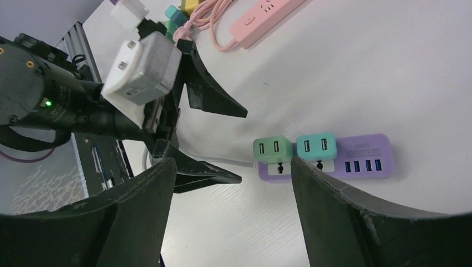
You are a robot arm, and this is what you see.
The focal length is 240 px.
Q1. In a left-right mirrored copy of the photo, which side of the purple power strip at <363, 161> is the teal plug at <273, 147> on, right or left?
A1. right

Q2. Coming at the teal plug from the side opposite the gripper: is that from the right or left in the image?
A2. right

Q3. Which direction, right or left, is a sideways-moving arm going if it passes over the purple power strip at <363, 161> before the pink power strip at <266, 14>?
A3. left

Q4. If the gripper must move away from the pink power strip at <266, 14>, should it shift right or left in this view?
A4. left

